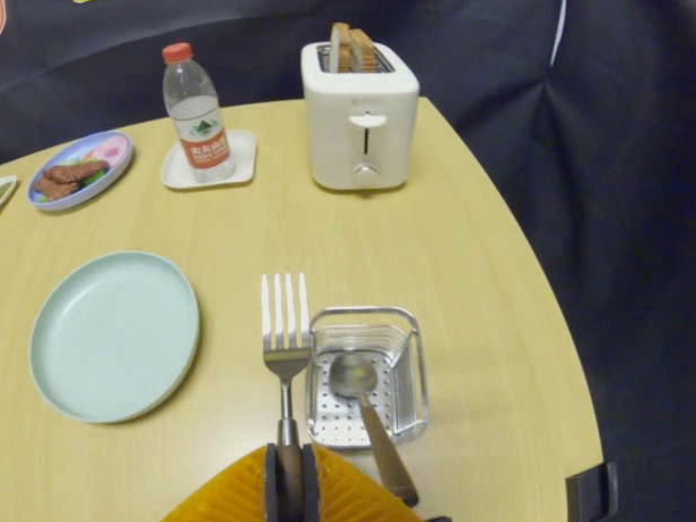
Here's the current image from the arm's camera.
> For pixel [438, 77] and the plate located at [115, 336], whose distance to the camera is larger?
pixel [438, 77]
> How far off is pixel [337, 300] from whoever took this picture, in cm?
36.1
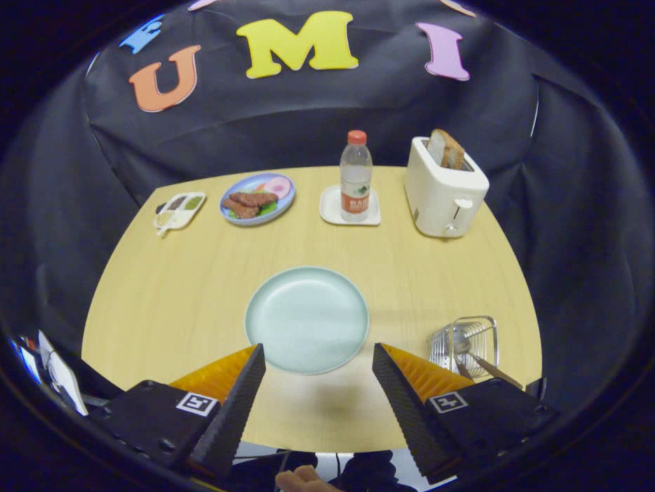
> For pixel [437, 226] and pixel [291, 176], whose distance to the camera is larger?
pixel [291, 176]
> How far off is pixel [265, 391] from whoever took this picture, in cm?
27.3
